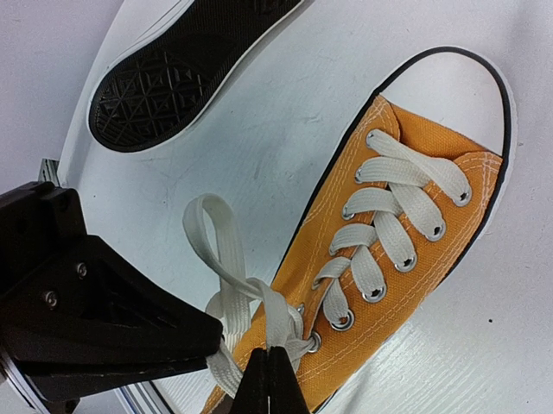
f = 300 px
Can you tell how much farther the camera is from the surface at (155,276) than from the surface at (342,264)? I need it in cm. 16.9 cm.
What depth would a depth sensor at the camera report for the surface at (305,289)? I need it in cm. Depth: 12.8 cm.
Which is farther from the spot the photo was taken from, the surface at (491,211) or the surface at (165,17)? the surface at (165,17)
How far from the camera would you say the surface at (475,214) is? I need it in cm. It's roughly 9.9 cm from the lens.
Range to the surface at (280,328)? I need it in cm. Depth: 10.3 cm.
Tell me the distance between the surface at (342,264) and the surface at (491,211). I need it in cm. About 6.9 cm.
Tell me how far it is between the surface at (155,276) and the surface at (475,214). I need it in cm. Looks like 27.6 cm.
